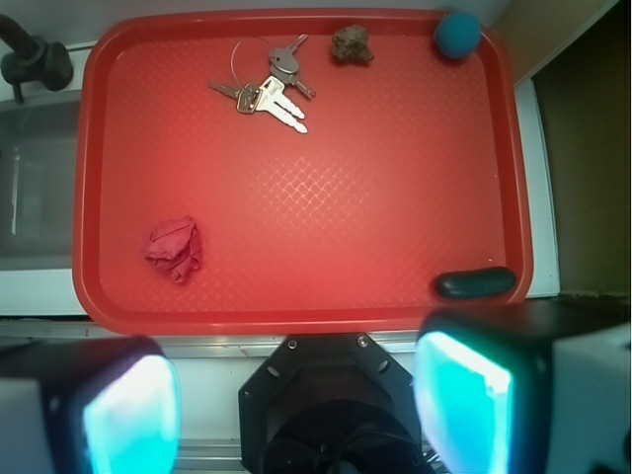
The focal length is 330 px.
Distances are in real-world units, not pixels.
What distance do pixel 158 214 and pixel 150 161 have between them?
2.04 inches

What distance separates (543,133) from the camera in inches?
12.36

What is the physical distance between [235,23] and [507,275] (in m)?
0.341

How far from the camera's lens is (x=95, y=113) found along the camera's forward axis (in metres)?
0.296

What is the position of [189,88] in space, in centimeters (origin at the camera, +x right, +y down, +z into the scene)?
(-10.7, -14.7, 30.7)

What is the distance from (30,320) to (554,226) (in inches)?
20.66

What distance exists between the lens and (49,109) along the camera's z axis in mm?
313

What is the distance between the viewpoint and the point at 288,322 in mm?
274

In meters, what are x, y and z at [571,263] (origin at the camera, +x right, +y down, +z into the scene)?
(0.261, 0.021, 0.294)

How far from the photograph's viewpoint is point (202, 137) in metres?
0.303

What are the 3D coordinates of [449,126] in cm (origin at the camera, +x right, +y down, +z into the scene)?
(14.4, -11.1, 30.8)

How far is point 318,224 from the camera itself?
0.298 meters

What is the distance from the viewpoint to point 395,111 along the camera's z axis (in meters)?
0.308

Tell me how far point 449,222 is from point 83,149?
34.5 centimetres

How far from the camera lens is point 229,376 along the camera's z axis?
0.943 ft

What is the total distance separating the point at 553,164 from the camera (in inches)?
12.09

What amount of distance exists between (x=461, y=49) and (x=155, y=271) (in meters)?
0.353

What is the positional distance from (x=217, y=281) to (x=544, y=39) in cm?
36.1
